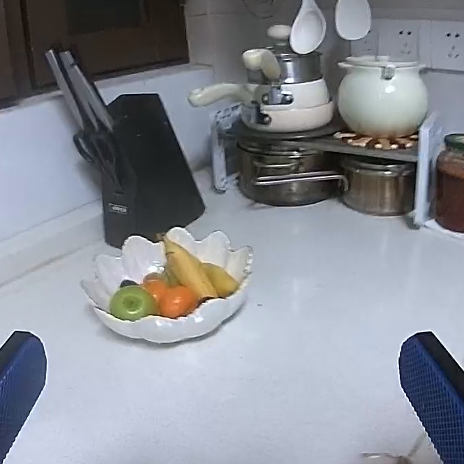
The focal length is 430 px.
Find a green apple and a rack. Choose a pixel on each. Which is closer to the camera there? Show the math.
Green apple: pixel (130, 301), depth ~ 43.2 cm
Rack: pixel (424, 171), depth ~ 58.5 cm
Compare the depths: 43.2 < 58.5
Closer: green apple
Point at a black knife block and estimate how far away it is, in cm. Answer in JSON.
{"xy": [151, 165], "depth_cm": 63.0}
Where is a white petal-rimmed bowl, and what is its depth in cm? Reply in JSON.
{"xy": [216, 316], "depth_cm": 43.5}
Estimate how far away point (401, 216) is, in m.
0.690
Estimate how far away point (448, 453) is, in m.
0.074
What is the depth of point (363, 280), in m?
0.533
